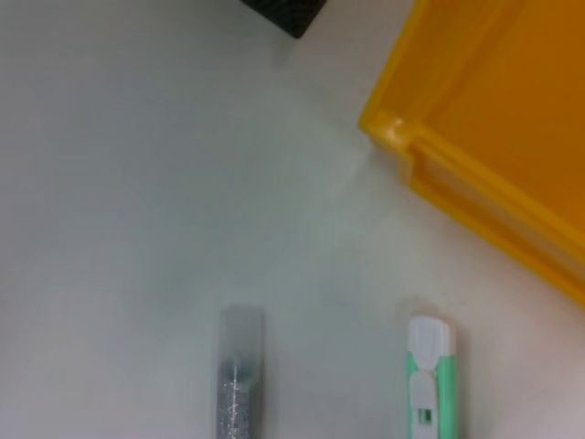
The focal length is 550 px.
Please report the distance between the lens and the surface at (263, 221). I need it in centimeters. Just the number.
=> 20.1
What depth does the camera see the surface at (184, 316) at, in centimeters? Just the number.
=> 19.9
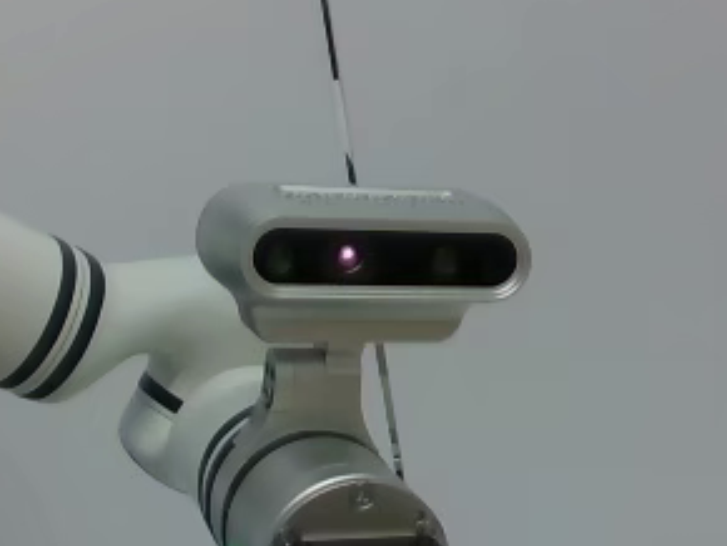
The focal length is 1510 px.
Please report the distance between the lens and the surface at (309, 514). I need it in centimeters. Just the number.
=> 45.5
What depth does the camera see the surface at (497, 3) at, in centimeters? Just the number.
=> 86.5
